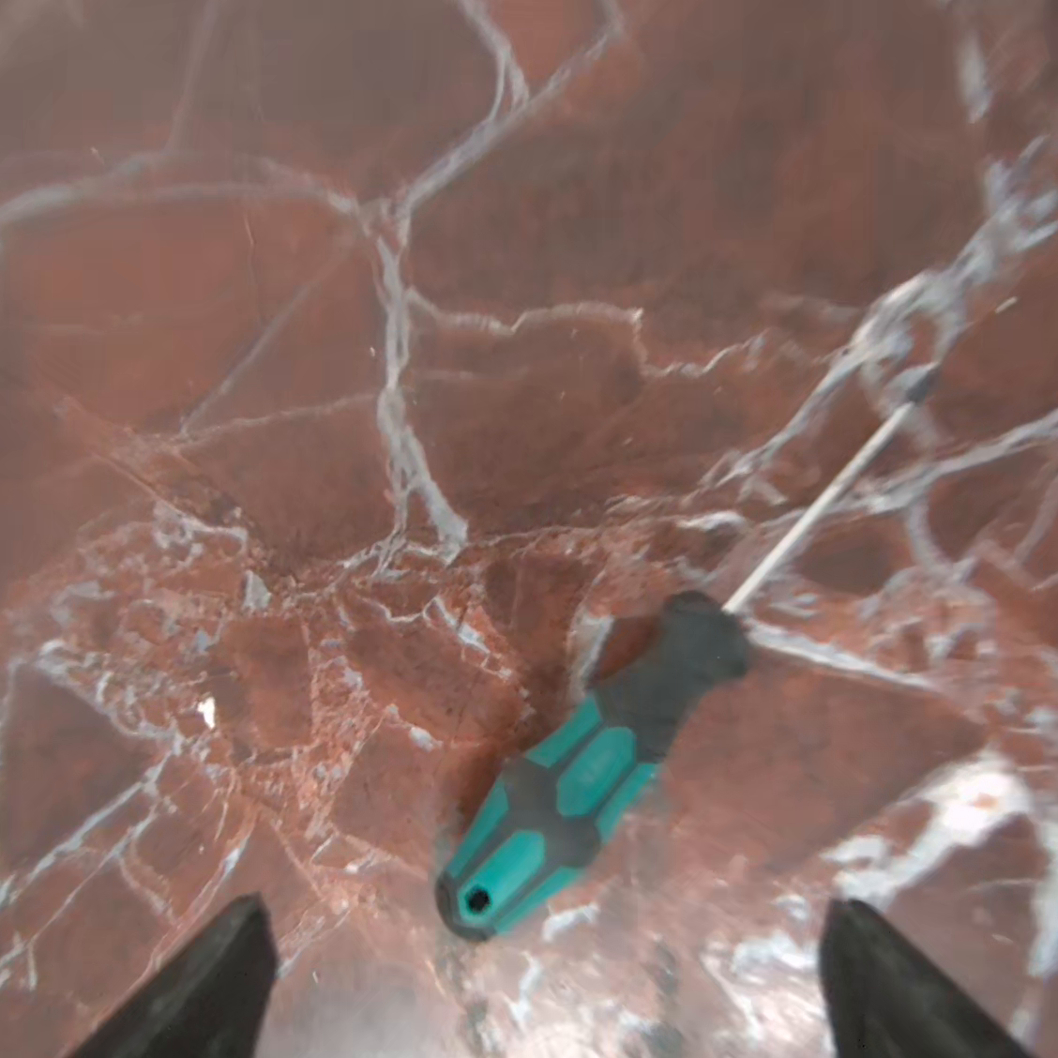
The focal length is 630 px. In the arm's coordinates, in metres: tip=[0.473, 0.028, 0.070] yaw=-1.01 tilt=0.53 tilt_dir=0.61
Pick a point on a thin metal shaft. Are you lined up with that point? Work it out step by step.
Thin metal shaft: pixel (819, 508)
Going straight down, the gripper lands at: (538, 845)
Gap right in the picture ≈ 0.069 m
Gap up in the picture ≈ 0.067 m
Picture right, in the arm's axes = (cos(yaw), sin(yaw)) = (cos(-1.01), sin(-1.01)) = (0.532, -0.847)
Picture up, in the arm's axes = (-sin(yaw), cos(yaw)) = (0.847, 0.532)
Move = gap right × picture right + gap up × picture up = 0.069 × (0.532, -0.847) + 0.067 × (0.847, 0.532) = (0.093, -0.023) m
New position = tip + move = (0.473, 0.028) + (0.093, -0.023) = (0.566, 0.005) m
Length of the move = √(0.093² + (-0.023)²) = 0.096 m
Lined up (within 0.02 m)? 0.096 ≥ 0.02, so no
